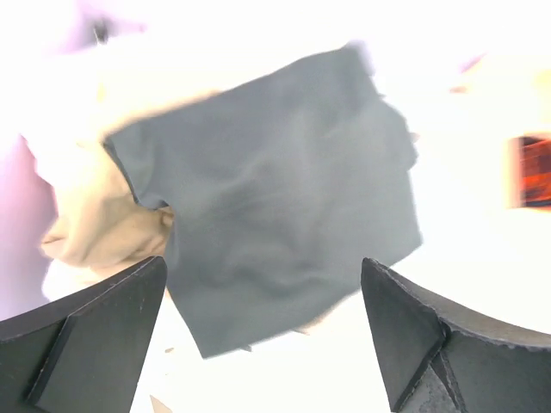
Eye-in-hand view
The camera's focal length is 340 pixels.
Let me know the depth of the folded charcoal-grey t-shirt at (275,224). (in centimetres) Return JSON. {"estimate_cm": 24.9}
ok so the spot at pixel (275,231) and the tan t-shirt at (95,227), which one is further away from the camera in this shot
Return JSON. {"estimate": "spot at pixel (275,231)"}
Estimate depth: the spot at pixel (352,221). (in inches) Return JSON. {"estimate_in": 10.7}
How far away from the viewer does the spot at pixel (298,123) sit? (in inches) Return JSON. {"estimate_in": 10.4}
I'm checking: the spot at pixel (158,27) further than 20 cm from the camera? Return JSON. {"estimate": true}
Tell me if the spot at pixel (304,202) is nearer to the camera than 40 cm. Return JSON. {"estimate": true}
